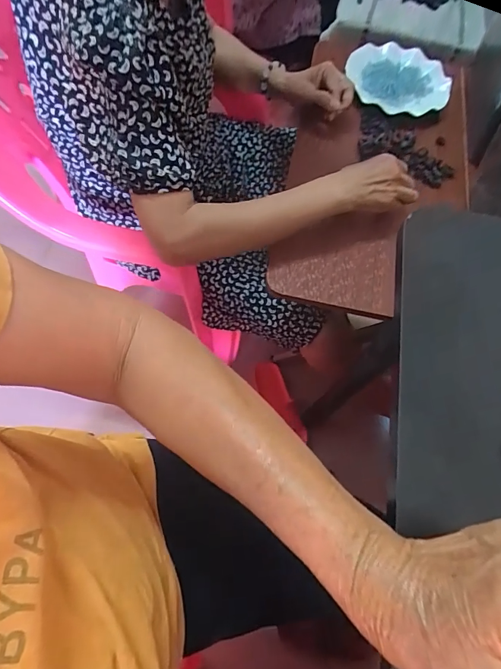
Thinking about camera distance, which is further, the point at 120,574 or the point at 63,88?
the point at 63,88

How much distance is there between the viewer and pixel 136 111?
434mm

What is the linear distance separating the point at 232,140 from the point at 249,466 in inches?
28.66

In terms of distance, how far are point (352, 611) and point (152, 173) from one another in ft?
1.472

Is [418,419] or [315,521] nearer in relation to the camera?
[315,521]

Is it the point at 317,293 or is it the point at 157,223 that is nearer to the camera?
the point at 157,223

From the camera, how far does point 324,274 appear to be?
55.2 cm

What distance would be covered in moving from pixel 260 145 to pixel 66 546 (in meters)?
0.781

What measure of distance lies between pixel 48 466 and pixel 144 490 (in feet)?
0.345

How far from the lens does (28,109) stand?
2.268ft

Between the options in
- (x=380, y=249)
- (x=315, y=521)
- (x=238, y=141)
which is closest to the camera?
(x=315, y=521)

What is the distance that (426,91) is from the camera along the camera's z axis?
71.1cm

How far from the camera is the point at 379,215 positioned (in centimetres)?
55.4

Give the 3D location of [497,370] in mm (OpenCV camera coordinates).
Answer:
(294, 43, 468)

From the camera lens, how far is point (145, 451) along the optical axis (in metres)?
0.383

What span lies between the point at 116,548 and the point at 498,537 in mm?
220

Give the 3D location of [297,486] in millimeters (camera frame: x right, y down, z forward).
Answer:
(24, 79, 204)

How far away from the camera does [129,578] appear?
24.8 centimetres

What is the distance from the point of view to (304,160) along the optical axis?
664 millimetres

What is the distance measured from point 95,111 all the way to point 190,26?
0.668 ft

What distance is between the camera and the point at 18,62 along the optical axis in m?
0.625

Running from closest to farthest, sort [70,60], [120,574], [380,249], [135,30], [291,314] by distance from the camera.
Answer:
[120,574]
[135,30]
[70,60]
[380,249]
[291,314]

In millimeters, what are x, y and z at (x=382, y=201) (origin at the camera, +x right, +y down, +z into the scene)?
(182, -183, 541)
